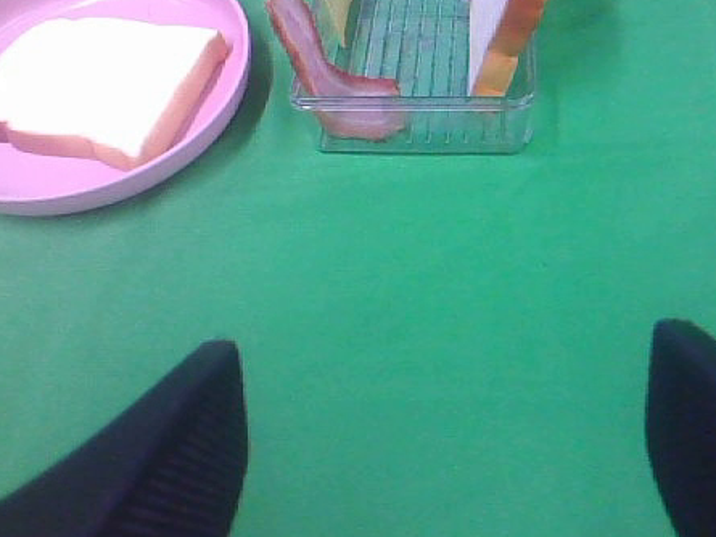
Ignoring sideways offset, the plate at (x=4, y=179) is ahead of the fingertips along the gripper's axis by 33.9 cm.
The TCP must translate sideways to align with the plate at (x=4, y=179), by 23.9 cm left.
